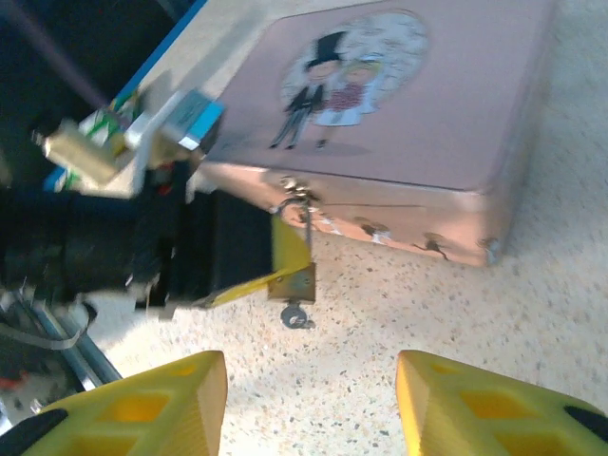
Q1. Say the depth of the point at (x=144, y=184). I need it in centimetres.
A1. 17.5 cm.

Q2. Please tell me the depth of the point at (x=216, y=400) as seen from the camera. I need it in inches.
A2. 3.4 in.

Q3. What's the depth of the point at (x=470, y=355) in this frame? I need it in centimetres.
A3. 22.7 cm.

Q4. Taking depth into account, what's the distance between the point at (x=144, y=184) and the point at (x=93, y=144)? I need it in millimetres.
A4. 402 mm.

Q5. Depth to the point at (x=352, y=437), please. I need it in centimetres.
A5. 23.4 cm.

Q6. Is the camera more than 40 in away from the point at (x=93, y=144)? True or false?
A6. False.

